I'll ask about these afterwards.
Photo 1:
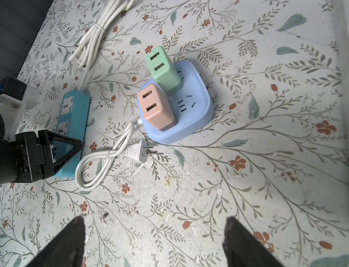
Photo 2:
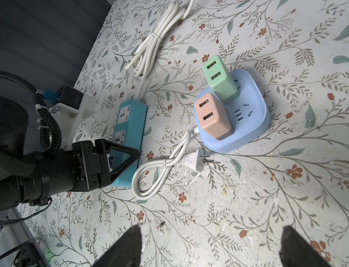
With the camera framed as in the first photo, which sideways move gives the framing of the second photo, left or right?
Left.
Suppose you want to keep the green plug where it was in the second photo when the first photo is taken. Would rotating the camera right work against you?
Yes.
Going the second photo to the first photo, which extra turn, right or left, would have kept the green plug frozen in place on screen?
Left.
